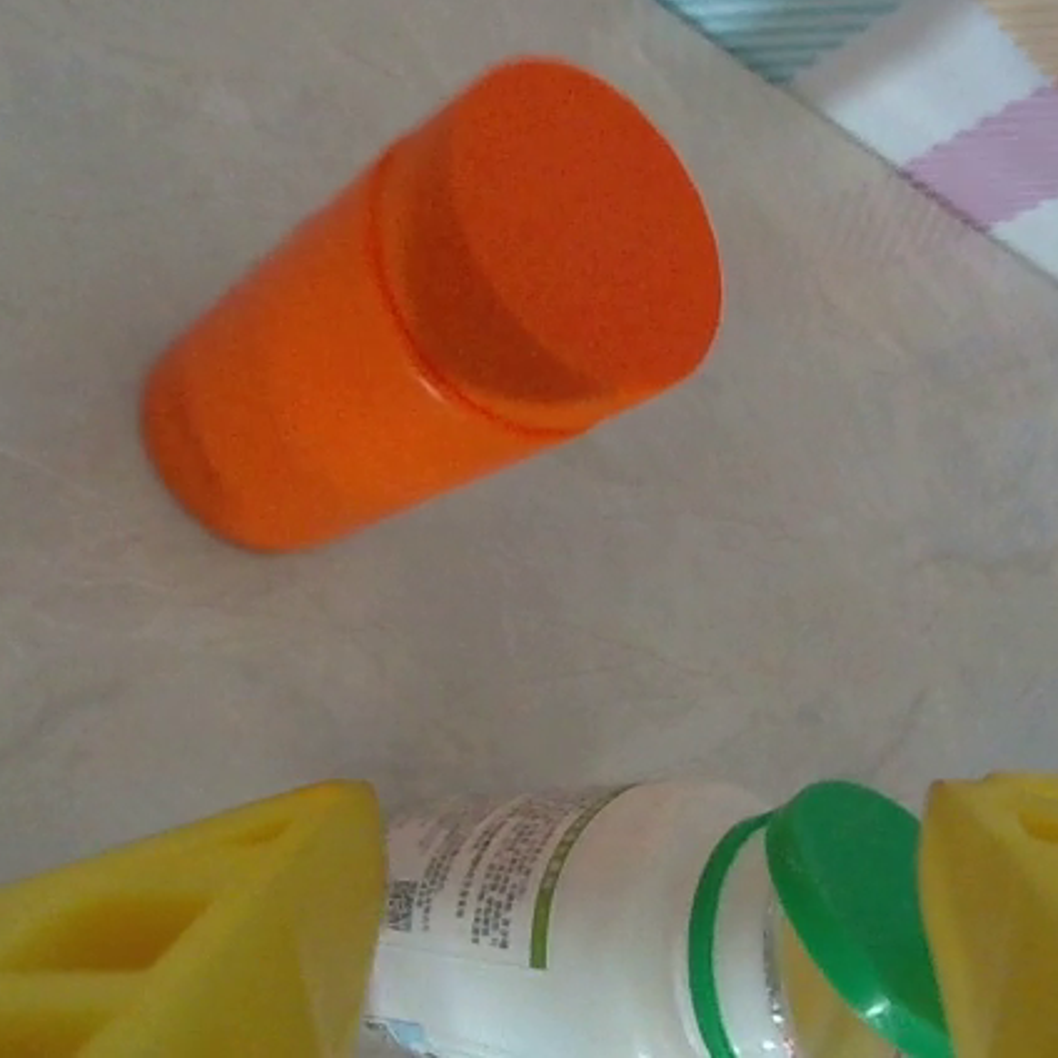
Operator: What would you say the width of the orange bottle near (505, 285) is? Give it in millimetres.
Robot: 45 mm
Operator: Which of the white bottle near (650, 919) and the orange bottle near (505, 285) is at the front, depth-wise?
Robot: the orange bottle
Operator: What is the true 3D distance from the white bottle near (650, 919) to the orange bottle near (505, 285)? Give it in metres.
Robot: 0.092 m
